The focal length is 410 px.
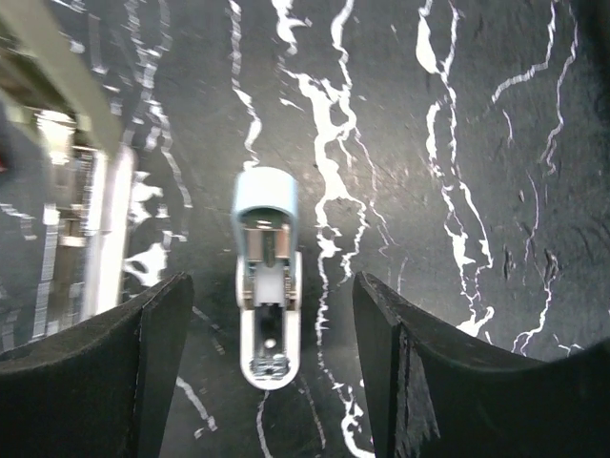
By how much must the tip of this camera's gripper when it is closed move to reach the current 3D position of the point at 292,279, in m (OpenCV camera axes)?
(0.007, 0.003, 0.035)

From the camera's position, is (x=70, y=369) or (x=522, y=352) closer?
(x=70, y=369)

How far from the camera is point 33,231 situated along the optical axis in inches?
7.84

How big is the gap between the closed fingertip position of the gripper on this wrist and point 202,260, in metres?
0.065

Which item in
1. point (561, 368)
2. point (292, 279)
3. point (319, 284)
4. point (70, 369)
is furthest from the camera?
point (319, 284)

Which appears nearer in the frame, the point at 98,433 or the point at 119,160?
the point at 98,433

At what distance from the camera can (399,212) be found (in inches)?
8.08

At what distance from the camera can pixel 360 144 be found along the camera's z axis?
20.5cm

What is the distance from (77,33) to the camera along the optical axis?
20.0cm

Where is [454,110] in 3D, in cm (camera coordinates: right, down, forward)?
(7.3, -5.9, 20.6)

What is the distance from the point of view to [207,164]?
0.663 ft

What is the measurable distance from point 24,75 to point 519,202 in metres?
0.213

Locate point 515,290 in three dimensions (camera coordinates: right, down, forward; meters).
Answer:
(0.104, 0.031, 0.207)

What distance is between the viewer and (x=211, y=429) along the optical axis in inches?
7.95

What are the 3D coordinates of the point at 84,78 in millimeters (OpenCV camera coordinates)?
(-78, -53, 143)

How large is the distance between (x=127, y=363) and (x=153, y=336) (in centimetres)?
1.8

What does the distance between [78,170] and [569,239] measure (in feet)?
0.753

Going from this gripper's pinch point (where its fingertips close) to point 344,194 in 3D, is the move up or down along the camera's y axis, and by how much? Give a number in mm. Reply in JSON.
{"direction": "up", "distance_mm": 36}

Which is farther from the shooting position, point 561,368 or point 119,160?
point 119,160

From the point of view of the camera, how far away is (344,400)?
20.4cm

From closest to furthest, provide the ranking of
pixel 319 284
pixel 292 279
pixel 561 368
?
1. pixel 561 368
2. pixel 292 279
3. pixel 319 284

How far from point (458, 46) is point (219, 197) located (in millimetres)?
140

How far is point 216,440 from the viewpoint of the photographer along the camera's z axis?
0.202 m

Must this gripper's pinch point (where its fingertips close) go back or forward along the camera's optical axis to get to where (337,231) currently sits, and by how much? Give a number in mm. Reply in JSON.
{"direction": "forward", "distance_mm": 56}

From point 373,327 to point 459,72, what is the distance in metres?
0.148

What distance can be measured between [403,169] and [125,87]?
0.469ft

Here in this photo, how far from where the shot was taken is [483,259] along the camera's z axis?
20.7 centimetres
